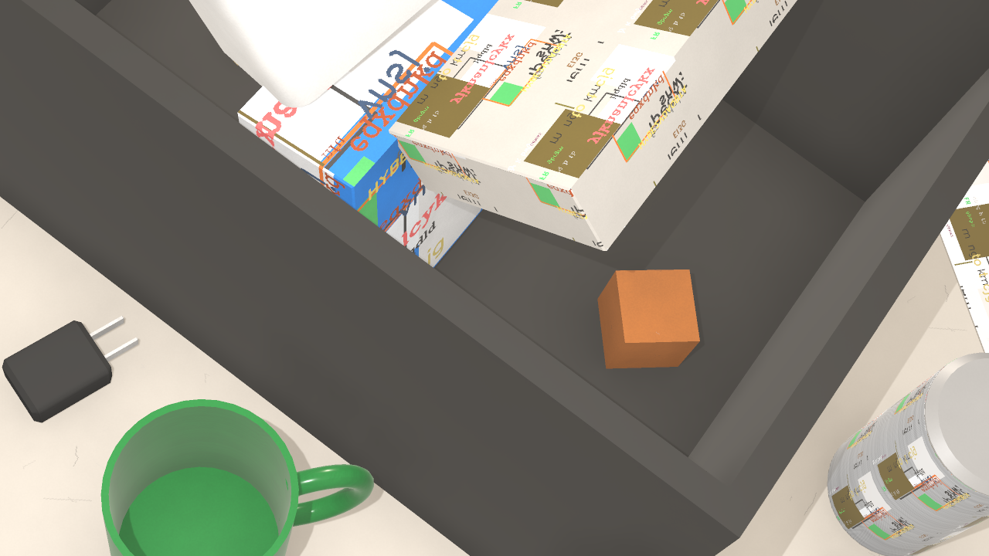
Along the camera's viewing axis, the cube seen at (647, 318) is 757 millimetres out.
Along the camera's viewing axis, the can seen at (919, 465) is 686 millimetres out.
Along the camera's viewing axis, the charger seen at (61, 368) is 718 millimetres out.
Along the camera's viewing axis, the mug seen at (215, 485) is 725 millimetres out.
